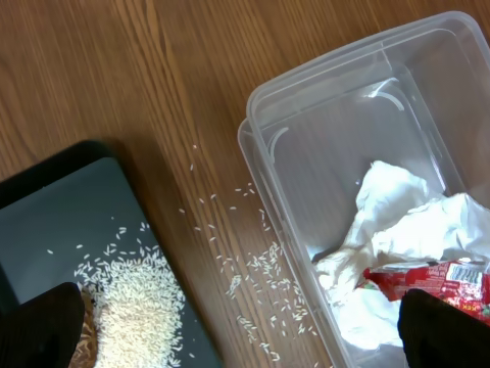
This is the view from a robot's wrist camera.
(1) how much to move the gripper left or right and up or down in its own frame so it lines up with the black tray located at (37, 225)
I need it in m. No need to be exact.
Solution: 0.20 metres to the left, 0.10 metres down
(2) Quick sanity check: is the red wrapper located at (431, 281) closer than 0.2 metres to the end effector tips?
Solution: no
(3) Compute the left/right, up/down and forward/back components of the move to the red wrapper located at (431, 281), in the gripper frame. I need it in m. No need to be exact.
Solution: 0.17 metres to the right, 0.13 metres down, 0.15 metres forward
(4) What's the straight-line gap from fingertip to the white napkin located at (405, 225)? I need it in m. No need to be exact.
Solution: 0.25 metres
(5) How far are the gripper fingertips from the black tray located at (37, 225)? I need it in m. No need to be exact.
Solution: 0.30 metres
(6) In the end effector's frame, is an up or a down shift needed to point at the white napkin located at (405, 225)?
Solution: down
